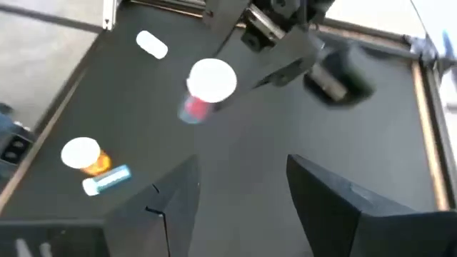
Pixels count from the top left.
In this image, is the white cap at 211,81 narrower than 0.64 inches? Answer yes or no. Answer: No.
